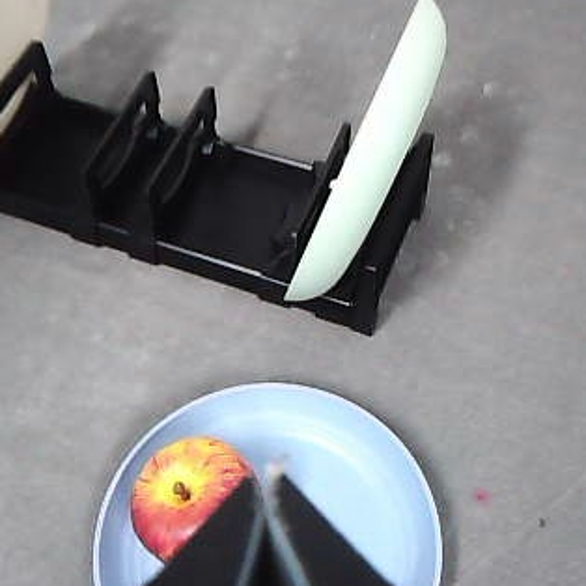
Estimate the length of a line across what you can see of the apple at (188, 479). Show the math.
Physical size ≈ 6.9 cm
Opposite edges: (137, 533), (225, 442)
Apparent size = sqrt((225 - 137)^2 + (533 - 442)^2) = 127 px
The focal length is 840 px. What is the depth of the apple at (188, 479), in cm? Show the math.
Depth = focal length * physical size / apparent size = 840 * 6.9 / 127 = 45.6 cm
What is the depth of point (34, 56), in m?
0.62
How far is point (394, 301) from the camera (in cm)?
58.4
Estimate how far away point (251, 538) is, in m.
0.11
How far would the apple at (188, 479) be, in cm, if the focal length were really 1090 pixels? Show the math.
Depth = focal length * physical size / apparent size = 1090 * 6.9 / 127 = 59.2 cm
